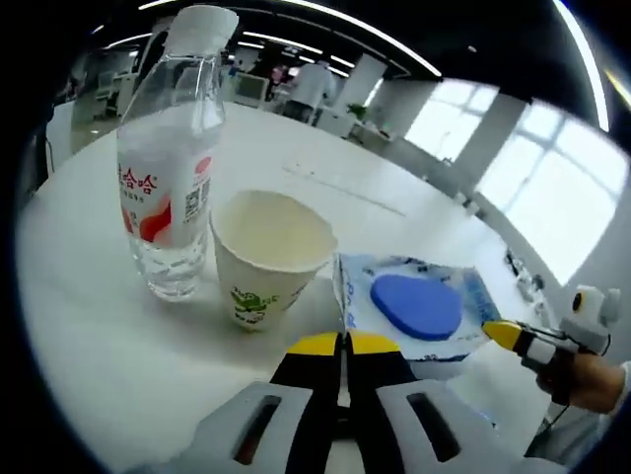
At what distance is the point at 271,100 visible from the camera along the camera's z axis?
2189 millimetres

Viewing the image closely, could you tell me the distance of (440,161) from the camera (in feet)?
6.671

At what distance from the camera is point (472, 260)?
49.7 centimetres

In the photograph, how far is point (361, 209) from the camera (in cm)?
37.5

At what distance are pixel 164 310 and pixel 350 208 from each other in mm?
311

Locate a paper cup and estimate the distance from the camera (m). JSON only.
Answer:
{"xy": [266, 252], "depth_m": 0.144}

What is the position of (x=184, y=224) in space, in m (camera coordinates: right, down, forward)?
(-0.076, -0.009, 0.085)

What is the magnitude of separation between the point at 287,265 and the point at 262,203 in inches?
1.82

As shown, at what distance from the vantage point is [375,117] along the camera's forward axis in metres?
4.847

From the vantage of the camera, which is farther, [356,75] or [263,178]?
[356,75]

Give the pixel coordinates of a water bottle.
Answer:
(170,168)

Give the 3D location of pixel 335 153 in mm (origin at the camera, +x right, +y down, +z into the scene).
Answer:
(-1, -275, 605)

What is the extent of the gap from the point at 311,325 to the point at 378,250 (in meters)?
0.167

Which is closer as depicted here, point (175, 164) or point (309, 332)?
point (175, 164)

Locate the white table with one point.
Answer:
(89, 326)

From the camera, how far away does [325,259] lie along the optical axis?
0.109m

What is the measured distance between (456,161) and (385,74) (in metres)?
4.033

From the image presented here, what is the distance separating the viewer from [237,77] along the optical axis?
1647mm

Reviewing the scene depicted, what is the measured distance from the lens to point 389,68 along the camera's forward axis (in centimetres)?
410.2

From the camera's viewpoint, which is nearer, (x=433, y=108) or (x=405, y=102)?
(x=433, y=108)
